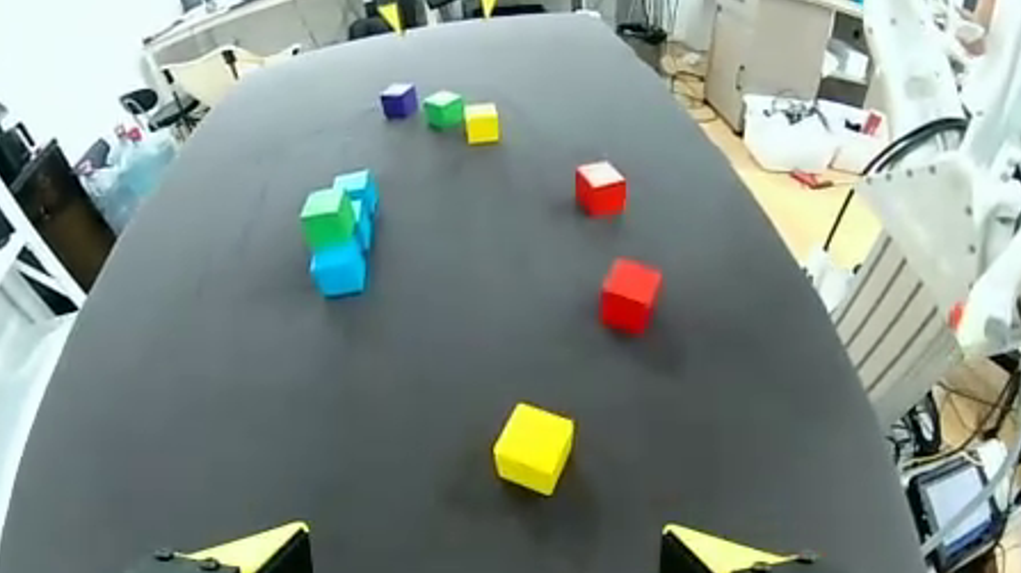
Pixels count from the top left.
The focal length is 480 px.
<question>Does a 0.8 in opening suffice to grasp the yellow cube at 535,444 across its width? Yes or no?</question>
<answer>No.</answer>
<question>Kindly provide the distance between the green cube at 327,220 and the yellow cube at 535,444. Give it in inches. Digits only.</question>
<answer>8.1</answer>
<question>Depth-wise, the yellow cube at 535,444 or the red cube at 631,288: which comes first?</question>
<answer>yellow cube</answer>
